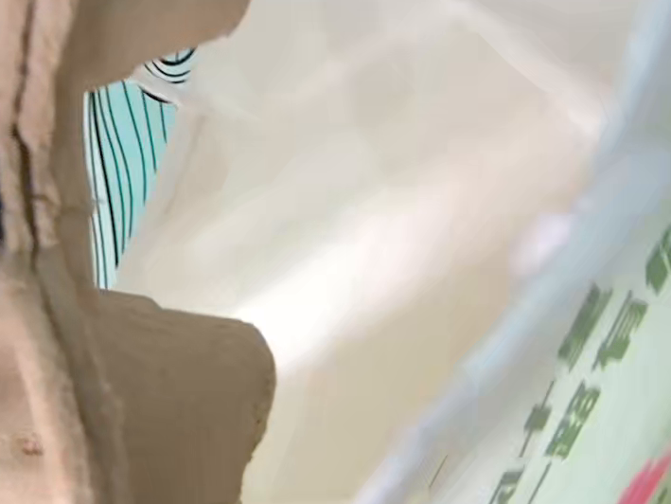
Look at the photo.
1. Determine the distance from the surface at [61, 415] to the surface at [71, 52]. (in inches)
Close to 1.6 in.
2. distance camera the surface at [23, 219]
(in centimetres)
I'd say 8.0 cm.
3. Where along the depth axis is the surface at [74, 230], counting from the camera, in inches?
The surface at [74, 230] sits about 3.3 in away.
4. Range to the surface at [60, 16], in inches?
That's 2.8 in.
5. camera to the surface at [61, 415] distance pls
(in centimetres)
I'd estimate 7.4 cm.
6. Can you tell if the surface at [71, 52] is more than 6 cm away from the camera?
Yes
